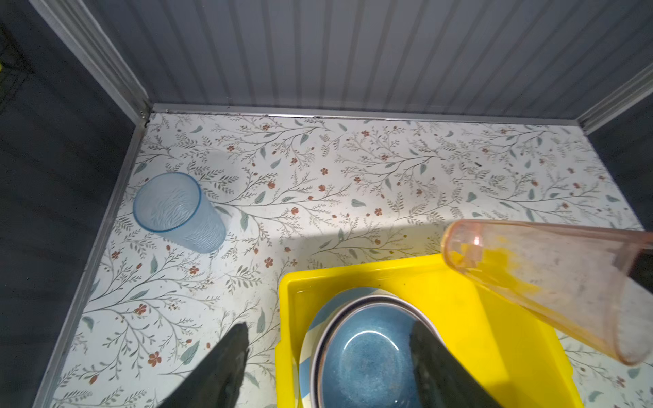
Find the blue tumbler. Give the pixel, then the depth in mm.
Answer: (180,213), 385 millimeters
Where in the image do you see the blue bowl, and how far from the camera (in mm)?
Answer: (364,356), 286 millimeters
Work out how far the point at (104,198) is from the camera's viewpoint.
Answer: 471 millimeters.
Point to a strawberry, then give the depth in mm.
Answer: No strawberry in this image.
